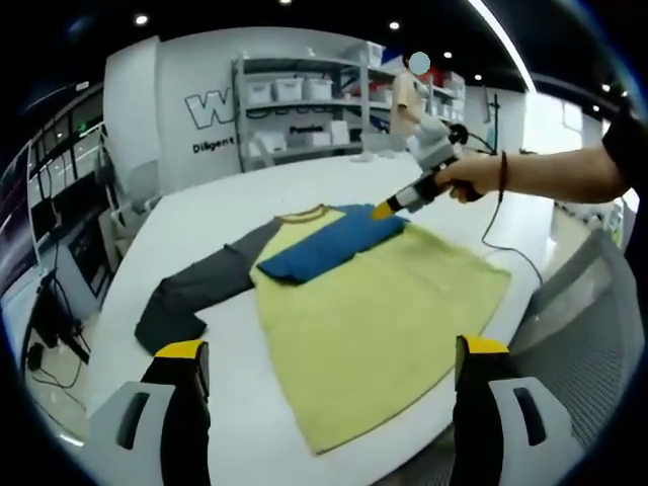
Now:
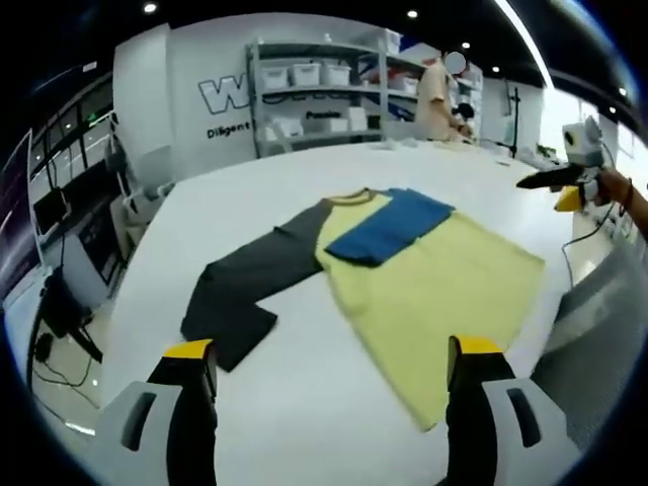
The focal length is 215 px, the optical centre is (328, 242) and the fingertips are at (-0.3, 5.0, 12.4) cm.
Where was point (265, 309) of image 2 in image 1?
[200, 320]
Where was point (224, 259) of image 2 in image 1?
[177, 275]
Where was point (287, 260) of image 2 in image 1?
[227, 276]
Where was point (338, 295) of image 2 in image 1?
[259, 310]
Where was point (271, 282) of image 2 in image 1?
[209, 296]
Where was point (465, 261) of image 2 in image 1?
[411, 273]
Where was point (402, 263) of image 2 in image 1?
[333, 280]
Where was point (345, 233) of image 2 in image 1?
[282, 251]
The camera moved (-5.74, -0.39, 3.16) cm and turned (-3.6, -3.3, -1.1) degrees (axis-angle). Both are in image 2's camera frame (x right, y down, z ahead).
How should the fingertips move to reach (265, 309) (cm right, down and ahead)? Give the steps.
Match in image 1: (200, 320)
Lens distortion: too large to triangulate
Depth ≈ 23.7 cm
Right of the camera ≈ -7.3 cm
Down from the camera ≈ 7.9 cm
From the fingertips = (right, down, depth) - fingertips = (-7.3, 7.9, 23.7) - (-0.3, 5.0, 12.4) = (-7.0, 2.9, 11.3) cm
Would the fingertips close on that exact spot? no
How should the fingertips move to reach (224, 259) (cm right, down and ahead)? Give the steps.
Match in image 1: (177, 275)
Lens distortion: too large to triangulate
Depth ≈ 32.3 cm
Right of the camera ≈ -17.1 cm
Down from the camera ≈ 2.8 cm
From the fingertips = (right, down, depth) - fingertips = (-17.1, 2.8, 32.3) - (-0.3, 5.0, 12.4) = (-16.8, -2.2, 19.9) cm
Would the fingertips close on that exact spot? no
